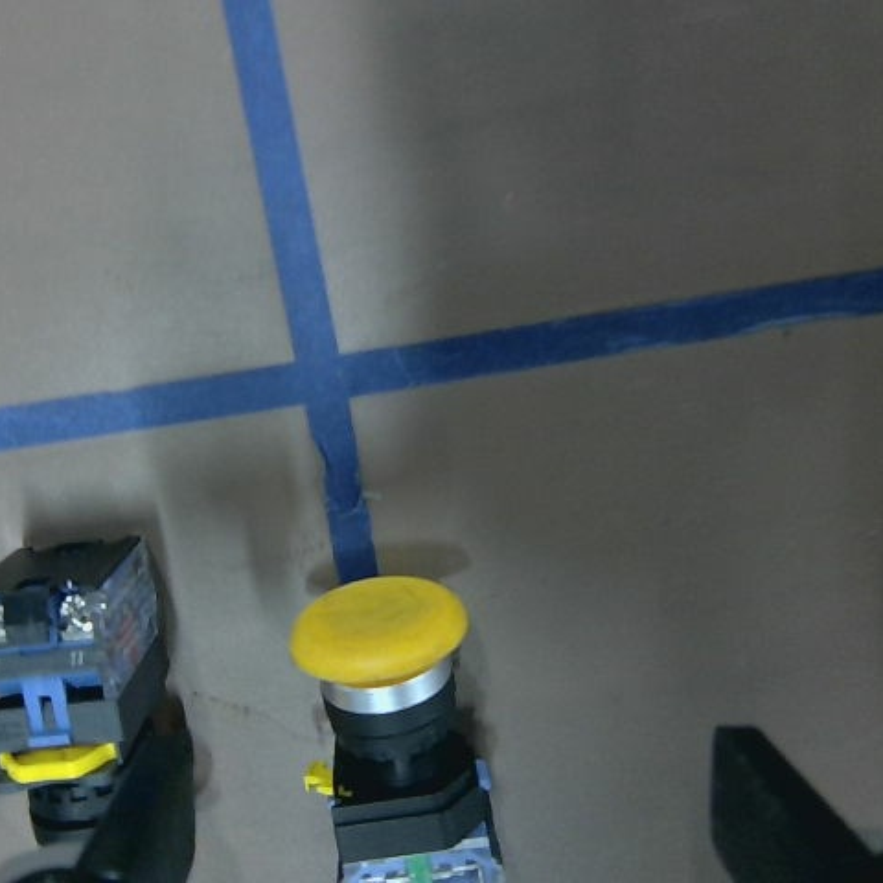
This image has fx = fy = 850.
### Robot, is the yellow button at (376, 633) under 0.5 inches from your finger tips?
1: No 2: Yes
1

